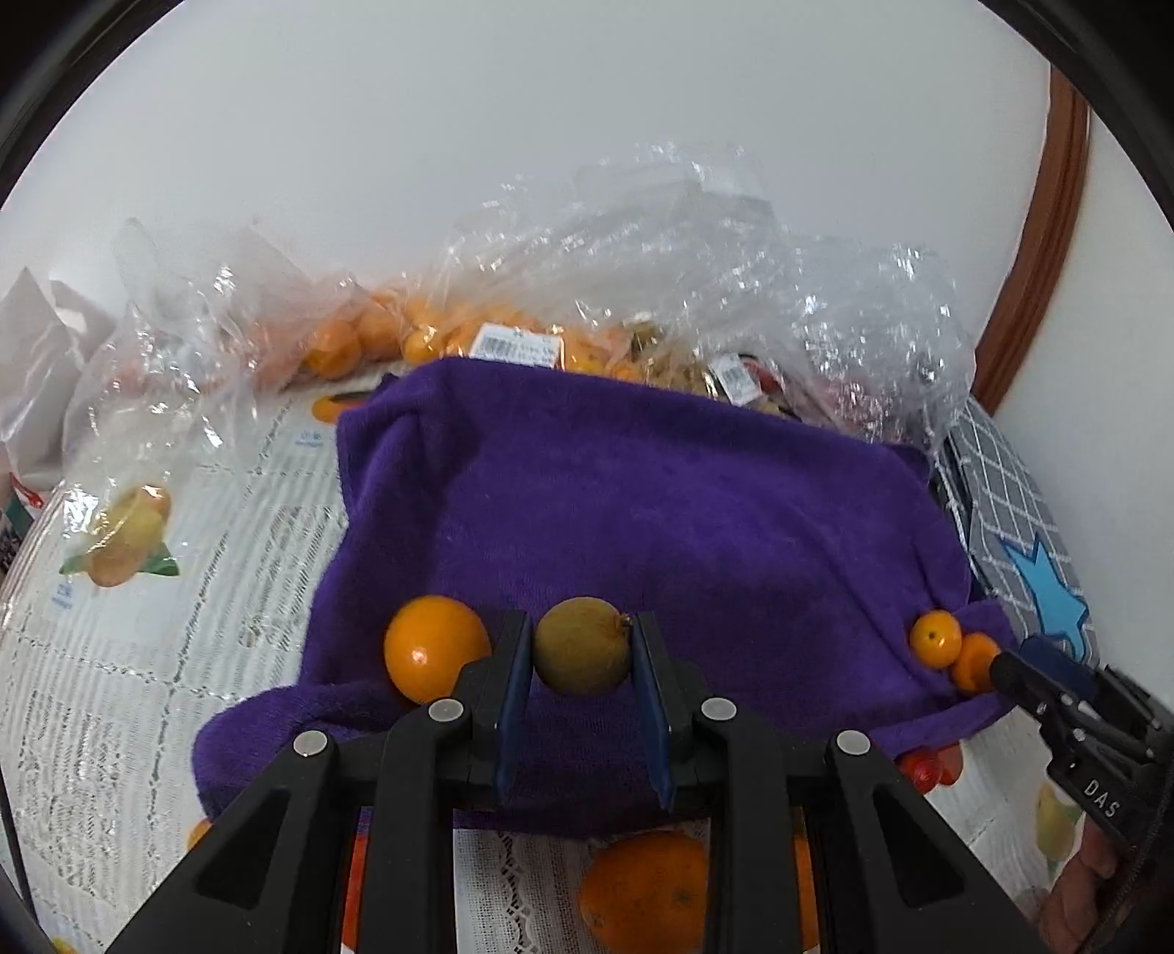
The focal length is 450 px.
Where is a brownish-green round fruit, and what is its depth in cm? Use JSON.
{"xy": [580, 641], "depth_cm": 11.0}
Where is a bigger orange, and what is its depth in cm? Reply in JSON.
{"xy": [434, 634], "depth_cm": 12.2}
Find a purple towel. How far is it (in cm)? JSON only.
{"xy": [784, 551], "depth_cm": 22.2}
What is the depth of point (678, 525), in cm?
22.0
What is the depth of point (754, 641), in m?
0.177
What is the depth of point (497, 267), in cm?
29.1
